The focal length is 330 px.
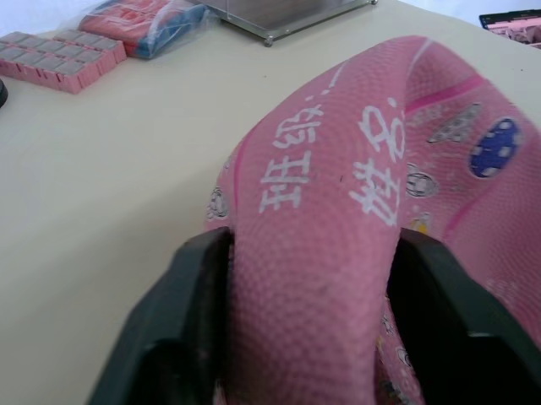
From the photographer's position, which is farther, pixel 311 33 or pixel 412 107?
pixel 311 33

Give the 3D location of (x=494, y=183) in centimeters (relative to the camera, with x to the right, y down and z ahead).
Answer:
(7.8, -0.7, 11.6)

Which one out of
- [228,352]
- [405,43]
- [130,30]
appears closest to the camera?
[228,352]

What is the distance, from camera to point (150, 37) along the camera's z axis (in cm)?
37.2

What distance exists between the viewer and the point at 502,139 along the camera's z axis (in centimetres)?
10.7

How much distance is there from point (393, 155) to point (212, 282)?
1.80 inches

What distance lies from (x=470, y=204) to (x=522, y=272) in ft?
0.099

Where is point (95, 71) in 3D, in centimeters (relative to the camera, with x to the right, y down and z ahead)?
(-18.8, -14.1, 35.2)

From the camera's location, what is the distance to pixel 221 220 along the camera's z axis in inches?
4.03

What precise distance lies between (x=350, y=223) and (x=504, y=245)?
3.62 inches

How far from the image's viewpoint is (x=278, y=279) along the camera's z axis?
0.061 metres

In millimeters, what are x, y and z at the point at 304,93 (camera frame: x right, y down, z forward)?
(9, -28, 86)

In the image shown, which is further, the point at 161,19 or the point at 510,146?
the point at 161,19

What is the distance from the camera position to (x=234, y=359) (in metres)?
0.065

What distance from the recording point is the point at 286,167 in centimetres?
7.1

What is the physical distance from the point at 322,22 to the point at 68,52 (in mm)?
347

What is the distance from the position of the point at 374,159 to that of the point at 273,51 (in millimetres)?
399

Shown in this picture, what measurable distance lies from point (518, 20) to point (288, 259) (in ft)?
3.488

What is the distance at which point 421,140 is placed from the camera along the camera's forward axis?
4.35 inches

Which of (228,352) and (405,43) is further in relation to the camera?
(405,43)

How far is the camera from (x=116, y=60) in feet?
1.236

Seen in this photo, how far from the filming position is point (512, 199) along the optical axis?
4.59 inches

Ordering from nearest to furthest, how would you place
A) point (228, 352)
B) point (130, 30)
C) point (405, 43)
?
point (228, 352)
point (405, 43)
point (130, 30)
